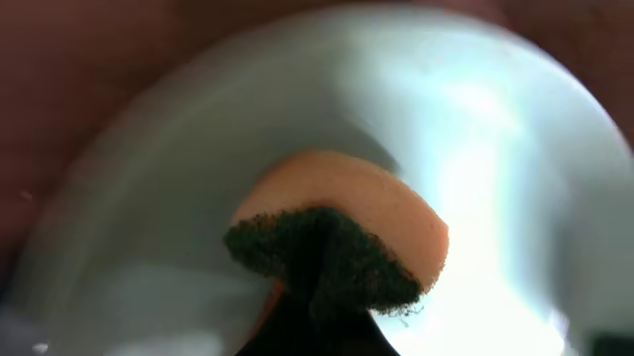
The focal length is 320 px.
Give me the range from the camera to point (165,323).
4.1 in
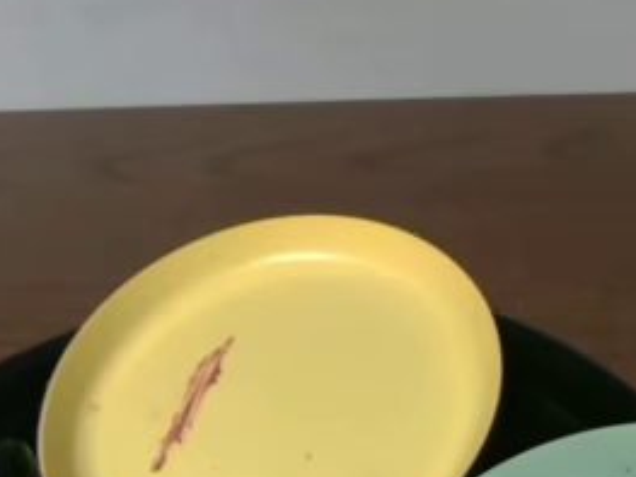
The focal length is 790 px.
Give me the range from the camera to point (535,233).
17.6 in
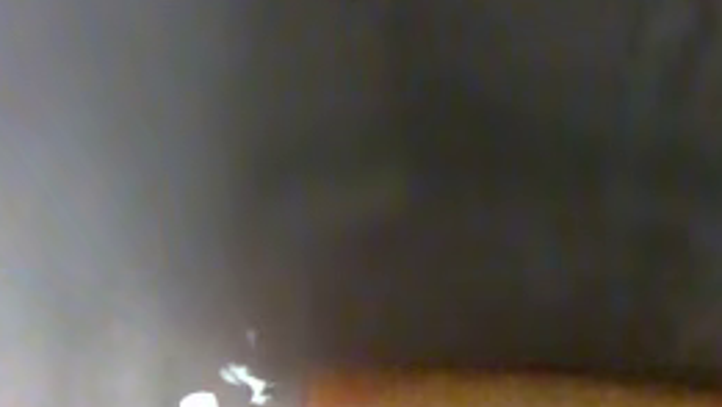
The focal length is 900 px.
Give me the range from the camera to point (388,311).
3.9 in
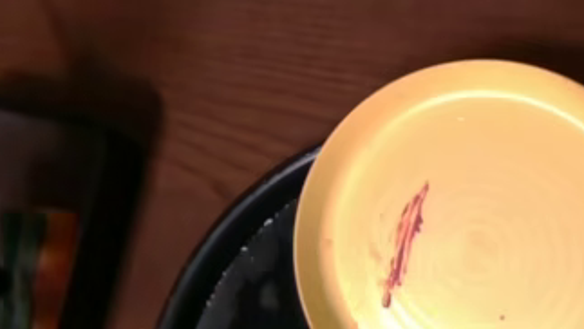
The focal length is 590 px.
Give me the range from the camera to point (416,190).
12.0 in
